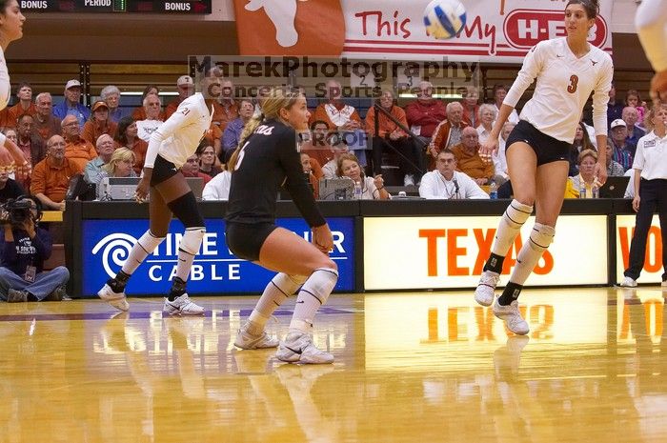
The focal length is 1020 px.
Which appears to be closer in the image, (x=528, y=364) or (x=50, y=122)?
(x=528, y=364)

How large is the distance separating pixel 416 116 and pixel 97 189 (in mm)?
5804

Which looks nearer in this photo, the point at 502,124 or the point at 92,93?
the point at 502,124

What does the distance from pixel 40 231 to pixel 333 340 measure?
555 cm

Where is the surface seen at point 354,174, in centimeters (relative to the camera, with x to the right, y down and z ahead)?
(26, -56, 1216)

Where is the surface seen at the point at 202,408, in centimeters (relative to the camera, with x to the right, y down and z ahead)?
(-55, 78, 423)

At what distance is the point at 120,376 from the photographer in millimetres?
5180

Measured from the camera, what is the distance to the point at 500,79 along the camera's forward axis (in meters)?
18.8

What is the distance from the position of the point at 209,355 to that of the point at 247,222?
0.87m

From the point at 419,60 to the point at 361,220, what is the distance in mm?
4998

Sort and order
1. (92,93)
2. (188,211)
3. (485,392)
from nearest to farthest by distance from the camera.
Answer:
(485,392)
(188,211)
(92,93)

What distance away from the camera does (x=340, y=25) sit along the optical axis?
1534cm

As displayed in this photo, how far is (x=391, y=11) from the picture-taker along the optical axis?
15.6 meters

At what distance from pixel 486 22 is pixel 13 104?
291 inches

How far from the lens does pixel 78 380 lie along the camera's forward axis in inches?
199

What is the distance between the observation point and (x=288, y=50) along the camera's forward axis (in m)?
15.0

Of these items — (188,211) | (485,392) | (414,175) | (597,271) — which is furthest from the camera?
(414,175)

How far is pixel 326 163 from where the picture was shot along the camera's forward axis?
1429 cm

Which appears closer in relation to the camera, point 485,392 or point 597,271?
point 485,392

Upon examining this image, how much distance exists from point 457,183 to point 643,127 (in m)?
5.62

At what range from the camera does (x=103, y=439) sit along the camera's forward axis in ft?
12.0

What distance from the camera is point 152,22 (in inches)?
644

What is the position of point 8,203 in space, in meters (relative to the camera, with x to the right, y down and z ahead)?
(-3.46, -0.19, 10.81)
